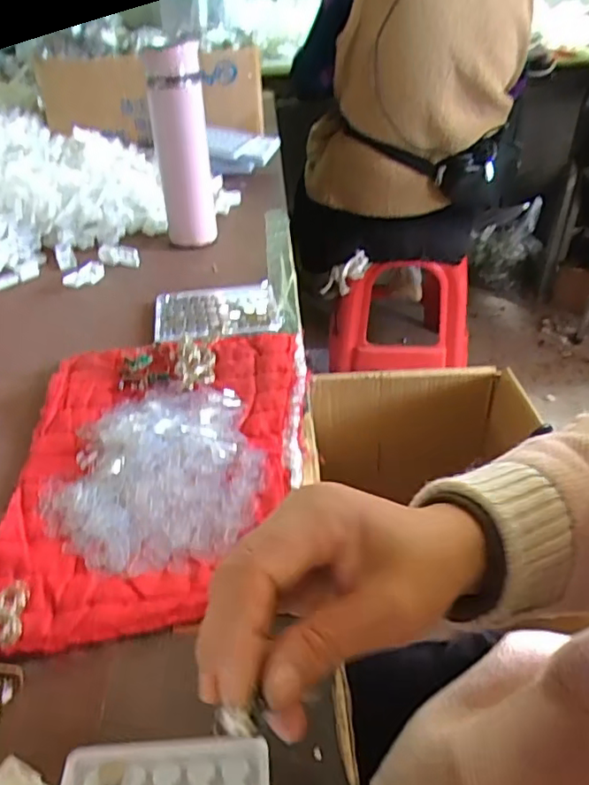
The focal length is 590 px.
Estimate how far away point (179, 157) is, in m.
0.714
